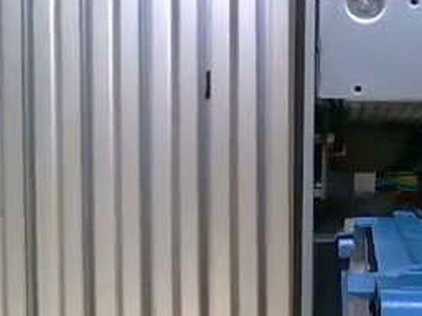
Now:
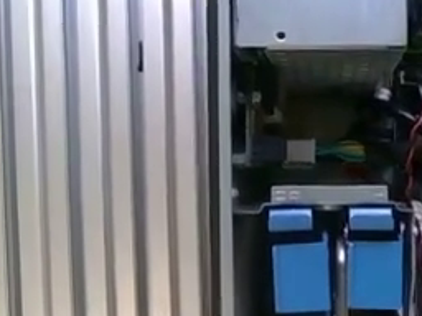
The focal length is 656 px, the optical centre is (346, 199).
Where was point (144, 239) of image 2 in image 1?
[208, 253]
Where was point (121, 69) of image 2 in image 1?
[191, 98]
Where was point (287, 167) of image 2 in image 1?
[352, 196]
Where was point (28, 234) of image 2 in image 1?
[104, 246]
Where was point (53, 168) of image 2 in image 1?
[127, 187]
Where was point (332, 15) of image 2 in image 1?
[403, 72]
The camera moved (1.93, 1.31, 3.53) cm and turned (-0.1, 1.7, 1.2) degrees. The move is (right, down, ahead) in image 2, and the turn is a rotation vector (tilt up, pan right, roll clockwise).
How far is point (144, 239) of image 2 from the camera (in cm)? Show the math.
Match in image 1: (208, 253)
Lens distortion: small
With the camera's turn undone = (208, 253) rotated by (0.1, -1.7, -1.2) degrees = (189, 255)
Disparity in x = 189 - 144 = 45 px
Pixels from centre = 189 - 346 = -157 px
Depth = (focal length * move right - pixels from centre * move ahead) / disparity = (656 * 1.93 - (-157) * 3.53) / 45 = (1266.08 - (-554.21)) / 45 = 1820.29 / 45 = 40.5 cm
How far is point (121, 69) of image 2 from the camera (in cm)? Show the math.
Match in image 1: (191, 98)
Lens distortion: small
With the camera's turn undone = (191, 98) rotated by (0.1, -1.7, -1.2) degrees = (168, 100)
Disparity in x = 168 - 121 = 47 px
Pixels from centre = 168 - 346 = -178 px
Depth = (focal length * move right - pixels from centre * move ahead) / disparity = (656 * 1.93 - (-178) * 3.53) / 47 = (1266.08 - (-628.34)) / 47 = 1894.42 / 47 = 40.3 cm
